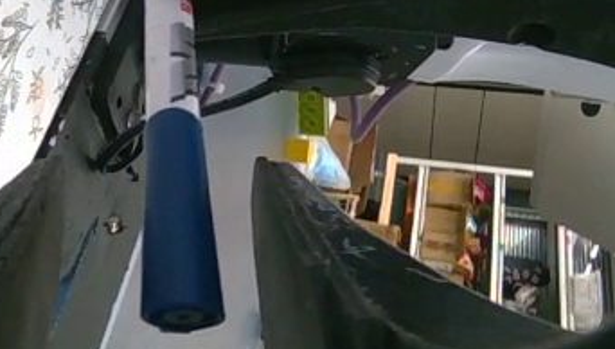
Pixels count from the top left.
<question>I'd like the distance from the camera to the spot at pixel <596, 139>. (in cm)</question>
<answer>Roughly 106.4 cm.</answer>
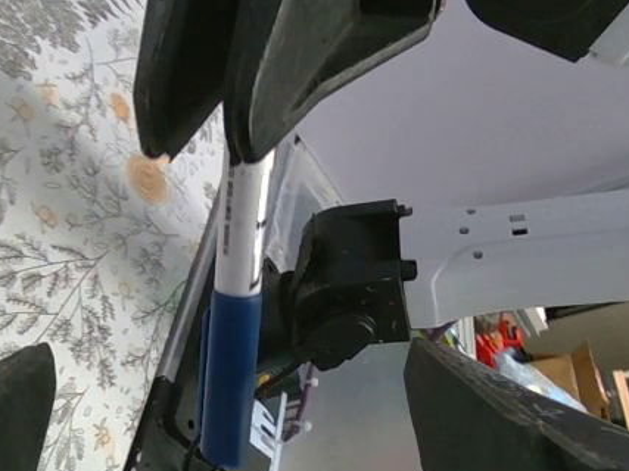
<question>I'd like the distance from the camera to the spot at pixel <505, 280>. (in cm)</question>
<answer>Roughly 36.7 cm.</answer>
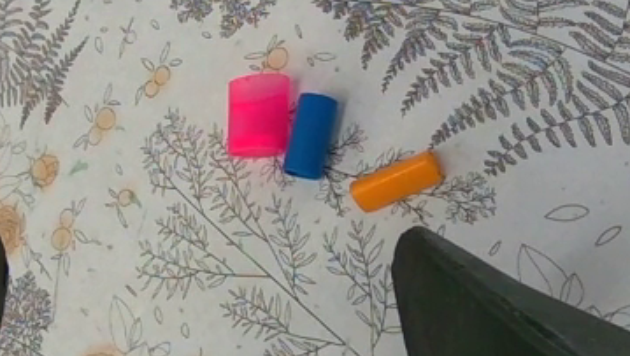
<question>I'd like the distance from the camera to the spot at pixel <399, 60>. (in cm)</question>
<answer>Roughly 29.1 cm.</answer>
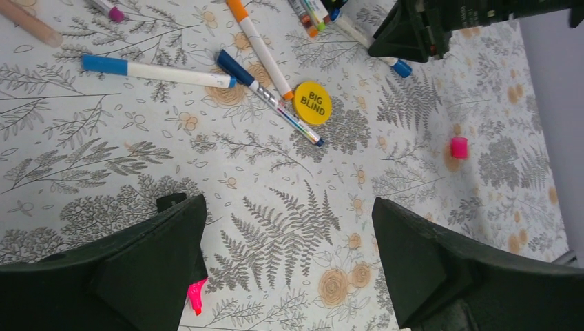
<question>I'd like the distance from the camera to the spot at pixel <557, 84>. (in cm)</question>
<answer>Roughly 64.7 cm.</answer>
